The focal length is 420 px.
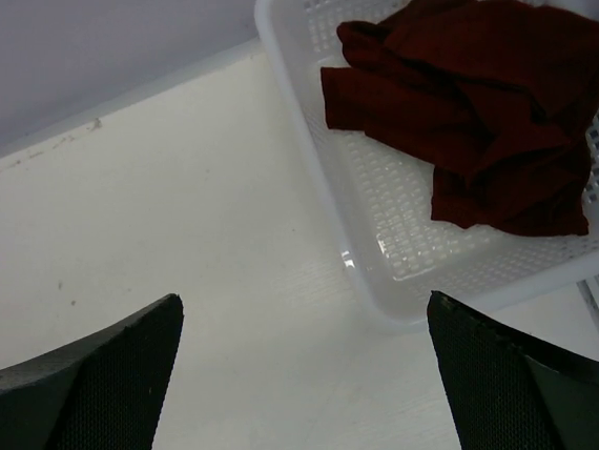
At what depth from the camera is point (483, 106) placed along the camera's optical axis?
0.334 metres

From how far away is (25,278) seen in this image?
498mm

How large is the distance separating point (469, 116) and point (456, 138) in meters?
0.025

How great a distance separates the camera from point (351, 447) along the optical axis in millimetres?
417

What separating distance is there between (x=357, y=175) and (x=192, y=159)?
194 mm

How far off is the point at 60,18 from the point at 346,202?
31.9cm

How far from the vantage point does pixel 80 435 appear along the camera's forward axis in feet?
0.273

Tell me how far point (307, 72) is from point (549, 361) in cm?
42.2

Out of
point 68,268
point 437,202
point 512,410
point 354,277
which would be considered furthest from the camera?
point 68,268

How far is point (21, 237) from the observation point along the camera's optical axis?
507 mm

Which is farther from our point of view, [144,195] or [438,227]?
[144,195]

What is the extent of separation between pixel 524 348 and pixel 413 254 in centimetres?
35.1

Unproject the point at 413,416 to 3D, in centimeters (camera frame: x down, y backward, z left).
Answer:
(19.8, -41.4, -11.8)

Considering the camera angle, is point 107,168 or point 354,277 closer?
point 354,277

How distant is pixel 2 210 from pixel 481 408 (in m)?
0.588

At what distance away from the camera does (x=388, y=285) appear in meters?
0.412

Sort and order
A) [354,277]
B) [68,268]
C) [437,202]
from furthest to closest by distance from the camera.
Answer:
[68,268]
[437,202]
[354,277]

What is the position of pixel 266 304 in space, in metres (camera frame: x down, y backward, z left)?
(0.088, -0.454, 0.036)

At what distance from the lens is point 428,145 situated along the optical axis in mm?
404

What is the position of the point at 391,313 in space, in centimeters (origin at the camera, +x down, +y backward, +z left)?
(7.4, -33.9, -7.7)

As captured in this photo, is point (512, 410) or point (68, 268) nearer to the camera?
point (512, 410)

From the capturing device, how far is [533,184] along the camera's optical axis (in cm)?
35.9

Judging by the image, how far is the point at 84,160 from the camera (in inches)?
20.15
